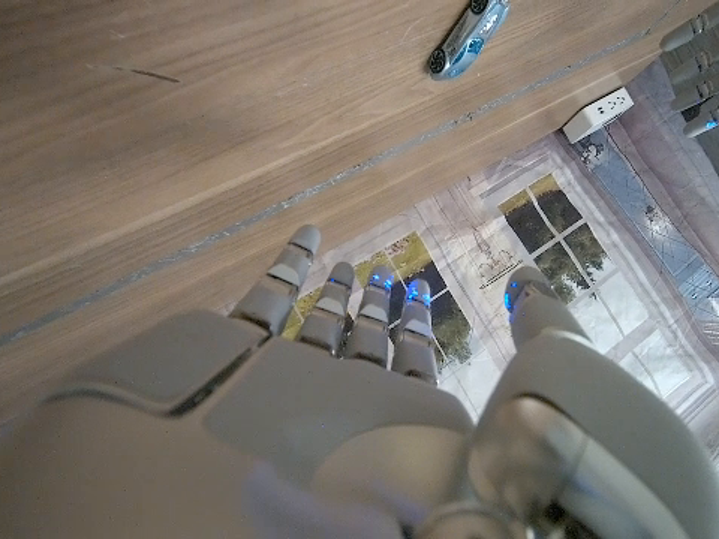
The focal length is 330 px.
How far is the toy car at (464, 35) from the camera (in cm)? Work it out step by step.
Real size ≈ 2.8 cm
Opposite edges: (452, 26), (482, 48)
Apparent size = √((482 − 452)² + (48 − 26)²) = 37 px
Depth = focal length × real size ÷ apparent size = 330 × 2.8 ÷ 37 = 25.0 cm
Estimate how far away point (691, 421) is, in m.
0.69
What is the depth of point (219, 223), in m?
0.32
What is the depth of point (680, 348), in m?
0.71
